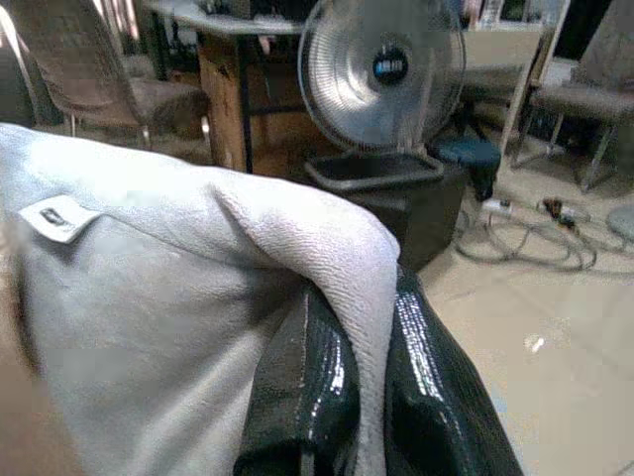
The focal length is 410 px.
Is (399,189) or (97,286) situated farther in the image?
(399,189)

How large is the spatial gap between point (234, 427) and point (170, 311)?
34mm

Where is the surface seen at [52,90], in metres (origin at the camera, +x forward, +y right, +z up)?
(1.319, -0.876, 0.495)

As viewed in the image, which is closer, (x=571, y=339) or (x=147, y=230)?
(x=147, y=230)

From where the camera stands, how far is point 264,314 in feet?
0.332

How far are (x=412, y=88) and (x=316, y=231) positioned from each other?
1.050 m

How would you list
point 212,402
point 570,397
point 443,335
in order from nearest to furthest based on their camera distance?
point 443,335 < point 212,402 < point 570,397

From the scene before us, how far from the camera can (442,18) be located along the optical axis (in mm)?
1019

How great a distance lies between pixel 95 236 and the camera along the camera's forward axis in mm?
131

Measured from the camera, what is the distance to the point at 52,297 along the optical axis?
0.129m

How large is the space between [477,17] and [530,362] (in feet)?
3.636

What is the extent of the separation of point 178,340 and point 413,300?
0.219ft

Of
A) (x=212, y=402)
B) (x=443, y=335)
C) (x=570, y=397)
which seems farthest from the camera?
(x=570, y=397)

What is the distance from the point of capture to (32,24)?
44.67 inches

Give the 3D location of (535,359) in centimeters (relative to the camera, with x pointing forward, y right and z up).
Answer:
(99.4, 53.3, -29.2)

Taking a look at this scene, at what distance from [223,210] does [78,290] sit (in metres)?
0.053

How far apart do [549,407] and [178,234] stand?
3.374ft

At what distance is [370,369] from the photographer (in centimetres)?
6.5

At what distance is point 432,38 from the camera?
102.0 cm

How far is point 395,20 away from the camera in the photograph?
0.990m

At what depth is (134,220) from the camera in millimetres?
123

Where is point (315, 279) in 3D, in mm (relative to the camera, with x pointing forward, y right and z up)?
(84, -1, -8)

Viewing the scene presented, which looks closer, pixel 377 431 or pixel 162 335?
pixel 377 431
